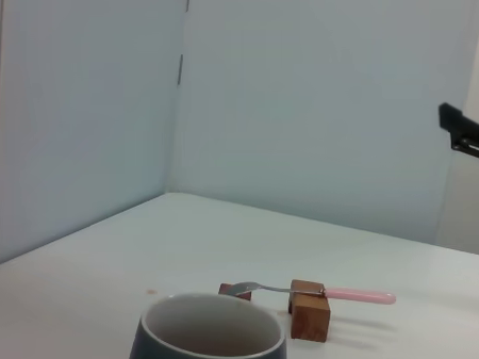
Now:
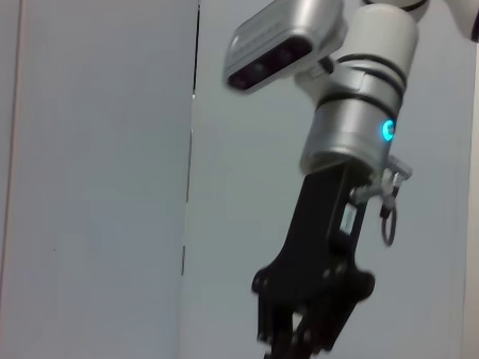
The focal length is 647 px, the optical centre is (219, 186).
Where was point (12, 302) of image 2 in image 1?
[11, 90]
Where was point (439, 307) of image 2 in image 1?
[435, 130]
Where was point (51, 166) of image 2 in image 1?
out of view
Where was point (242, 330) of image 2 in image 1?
[236, 143]
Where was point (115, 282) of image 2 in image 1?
[113, 84]
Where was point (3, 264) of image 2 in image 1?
[1, 49]
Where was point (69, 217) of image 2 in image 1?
[68, 7]
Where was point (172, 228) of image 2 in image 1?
[172, 34]
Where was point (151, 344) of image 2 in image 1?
[147, 150]
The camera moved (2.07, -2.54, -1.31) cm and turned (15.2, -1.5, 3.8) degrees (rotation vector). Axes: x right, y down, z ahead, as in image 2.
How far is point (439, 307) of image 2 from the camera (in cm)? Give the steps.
Match in image 1: (435, 130)
Lens distortion: small
With the camera's turn undone = (435, 130) rotated by (-15.2, 1.5, -3.8) degrees = (458, 288)
Disparity in x = 458 - 439 = 19 px
Pixels from centre = 458 - 219 = 239 px
Depth = (focal length * move right - pixels from centre * move ahead) / disparity = (647 * 2.07 - 239 * (-1.31)) / 19 = (1339.29 - (-313.09)) / 19 = 1652.38 / 19 = 87.0 cm
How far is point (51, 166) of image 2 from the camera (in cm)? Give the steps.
Match in image 1: out of view, so can't triangulate
Depth: about 66.0 cm
